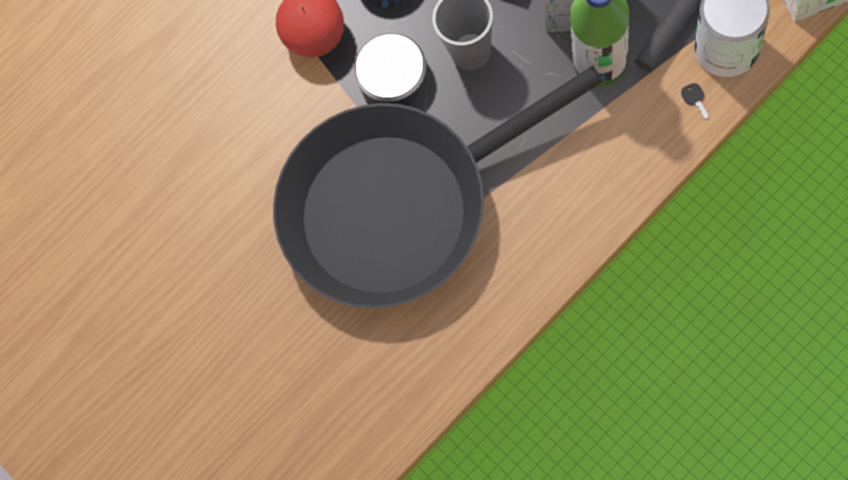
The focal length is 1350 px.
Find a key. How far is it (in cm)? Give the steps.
Pixel: (694, 97)
Edges: (688, 85), (704, 118)
Apparent size = sqrt((704 - 688)^2 + (118 - 85)^2) = 37 px
Physical size: about 4.3 cm
Depth = focal length * physical size / apparent size = 1350 * 4.3 / 37 = 156.9 cm
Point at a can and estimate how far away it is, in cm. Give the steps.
Pixel: (391, 70)
Edges: (354, 69), (428, 69)
Apparent size = 428 - 354 = 74 px
Physical size: about 8.6 cm
Depth = focal length * physical size / apparent size = 1350 * 8.6 / 74 = 156.9 cm
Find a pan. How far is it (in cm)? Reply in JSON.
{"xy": [390, 198], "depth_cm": 155.7}
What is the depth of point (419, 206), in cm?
155.0
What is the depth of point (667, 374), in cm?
222.2
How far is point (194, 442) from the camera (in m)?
1.517
